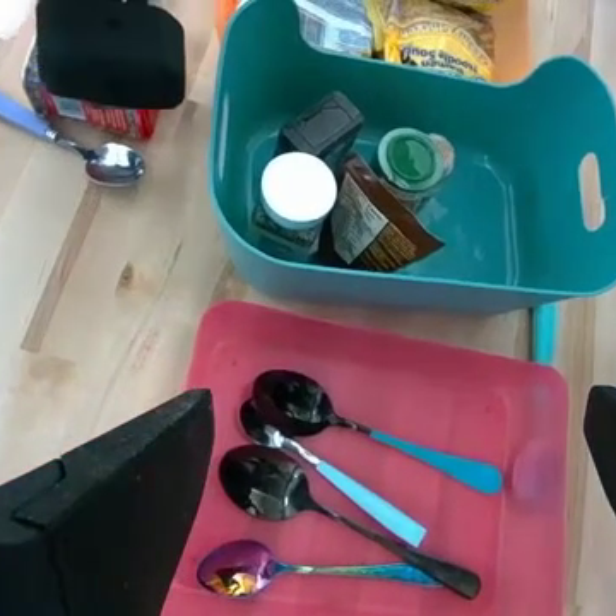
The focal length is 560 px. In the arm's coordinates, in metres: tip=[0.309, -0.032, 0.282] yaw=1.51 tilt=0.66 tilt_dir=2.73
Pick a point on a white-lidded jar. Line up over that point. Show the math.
White-lidded jar: pixel (296, 204)
Where the gripper would land: (263, 450)
Gap right in the picture ≈ 0.005 m
Gap up in the picture ≈ 0.136 m
Picture right, in the arm's axes = (cos(yaw), sin(yaw)) = (cos(1.51), sin(1.51)) = (0.061, 0.998)
Picture up, in the arm's axes = (-sin(yaw), cos(yaw)) = (-0.998, 0.061)
Move = gap right * picture right + gap up * picture up = 0.005 * (0.061, 0.998) + 0.136 * (-0.998, 0.061) = (-0.135, 0.013) m
New position = tip + move = (0.309, -0.032) + (-0.135, 0.013) = (0.174, -0.019) m
Length of the move = sqrt((-0.135)^2 + 0.013^2) = 0.136 m
Lined up already (within 0.02 m)? 0.136 >= 0.02, so no
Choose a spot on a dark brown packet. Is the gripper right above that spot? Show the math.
Dark brown packet: pixel (402, 242)
Where the gripper would land: (263, 450)
Gap right in the picture ≈ 0.071 m
Gap up in the picture ≈ 0.121 m
Picture right, in the arm's axes = (cos(yaw), sin(yaw)) = (cos(1.51), sin(1.51)) = (0.061, 0.998)
Picture up, in the arm's axes = (-sin(yaw), cos(yaw)) = (-0.998, 0.061)
Move = gap right * picture right + gap up * picture up = 0.071 * (0.061, 0.998) + 0.121 * (-0.998, 0.061) = (-0.116, 0.078) m
New position = tip + move = (0.309, -0.032) + (-0.116, 0.078) = (0.193, 0.046) m
Length of the move = sqrt((-0.116)^2 + 0.078^2) = 0.140 m
Lined up (within 0.02 m)? 0.140 >= 0.02, so no
